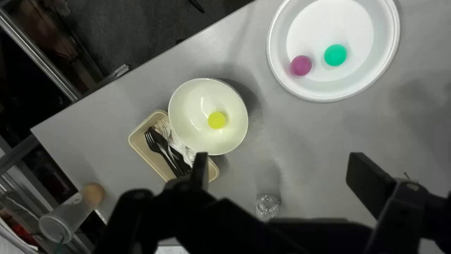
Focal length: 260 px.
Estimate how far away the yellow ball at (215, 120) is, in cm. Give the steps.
Physical size ≈ 4.1 cm
Opposite edges: (208, 120), (226, 120)
Size in the image = 226 - 208 = 18 px
Distance from the camera = focal length * physical size / size in the image = 260 * 4.1 / 18 = 59.2 cm
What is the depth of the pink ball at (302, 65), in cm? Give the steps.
Physical size ≈ 4.0 cm
Opposite edges: (290, 65), (312, 65)
Size in the image = 312 - 290 = 22 px
Distance from the camera = focal length * physical size / size in the image = 260 * 4.0 / 22 = 47.3 cm
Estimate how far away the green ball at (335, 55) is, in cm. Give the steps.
Physical size ≈ 3.8 cm
Opposite edges: (335, 44), (335, 66)
Size in the image = 66 - 44 = 22 px
Distance from the camera = focal length * physical size / size in the image = 260 * 3.8 / 22 = 44.9 cm
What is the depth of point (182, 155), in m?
0.679
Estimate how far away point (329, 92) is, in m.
0.521
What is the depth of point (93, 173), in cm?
81.6
